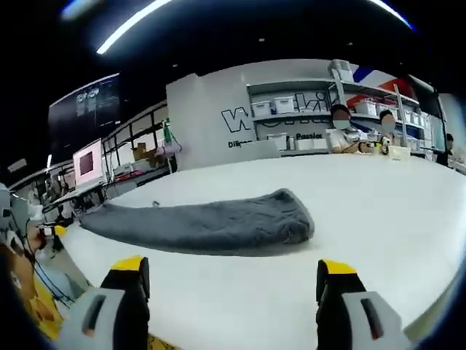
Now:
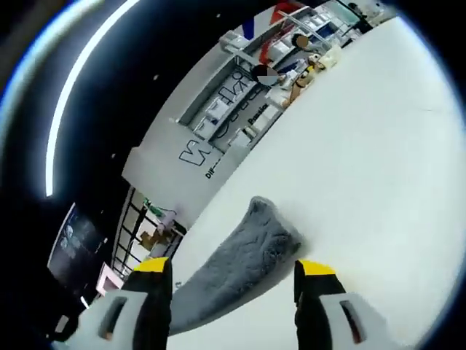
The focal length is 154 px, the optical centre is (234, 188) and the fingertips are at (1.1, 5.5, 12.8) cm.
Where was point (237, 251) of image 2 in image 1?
[247, 214]
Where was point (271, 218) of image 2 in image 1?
[293, 210]
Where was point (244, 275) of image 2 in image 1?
[250, 233]
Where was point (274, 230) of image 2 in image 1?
[299, 218]
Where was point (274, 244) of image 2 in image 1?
[294, 226]
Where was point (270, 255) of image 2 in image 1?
[288, 231]
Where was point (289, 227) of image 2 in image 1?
[310, 223]
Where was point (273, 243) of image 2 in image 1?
[294, 225]
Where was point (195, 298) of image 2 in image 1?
[177, 226]
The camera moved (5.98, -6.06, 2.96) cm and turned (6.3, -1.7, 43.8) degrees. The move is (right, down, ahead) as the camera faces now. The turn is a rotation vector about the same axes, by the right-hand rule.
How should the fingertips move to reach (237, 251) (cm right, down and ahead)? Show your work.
Same point in image 1: (247, 214)
Lens distortion: too large to triangulate
Depth ≈ 23.4 cm
Right of the camera ≈ 0.6 cm
Down from the camera ≈ 10.1 cm
From the fingertips = (right, down, depth) - fingertips = (0.6, 10.1, 23.4) - (1.1, 5.5, 12.8) = (-0.5, 4.6, 10.6) cm
If I closed now, would that point be between the fingertips? no
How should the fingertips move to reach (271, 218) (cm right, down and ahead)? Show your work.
Same point in image 1: (293, 210)
Lens distortion: too large to triangulate
Depth ≈ 19.6 cm
Right of the camera ≈ 4.9 cm
Down from the camera ≈ 3.9 cm
From the fingertips = (right, down, depth) - fingertips = (4.9, 3.9, 19.6) - (1.1, 5.5, 12.8) = (3.8, -1.6, 6.8) cm
If I closed now, would that point be between the fingertips? no
